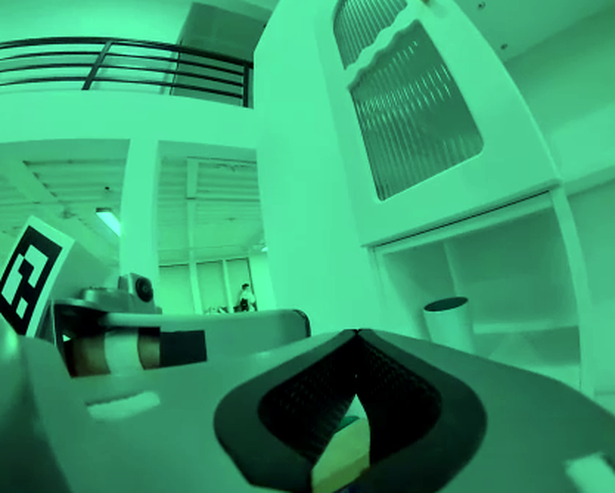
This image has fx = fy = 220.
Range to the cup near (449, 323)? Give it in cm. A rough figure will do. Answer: ~29 centimetres.
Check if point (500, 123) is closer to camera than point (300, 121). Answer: Yes.
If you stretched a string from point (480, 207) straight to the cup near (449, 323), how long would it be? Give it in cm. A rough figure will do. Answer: ~19 centimetres.
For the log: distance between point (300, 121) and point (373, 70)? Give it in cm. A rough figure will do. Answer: ~89 centimetres.
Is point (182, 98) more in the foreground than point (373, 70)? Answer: No.
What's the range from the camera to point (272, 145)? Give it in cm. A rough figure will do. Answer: ~148 centimetres.
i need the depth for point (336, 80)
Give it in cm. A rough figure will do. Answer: ~39 centimetres.
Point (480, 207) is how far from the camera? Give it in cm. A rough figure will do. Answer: ~19 centimetres.
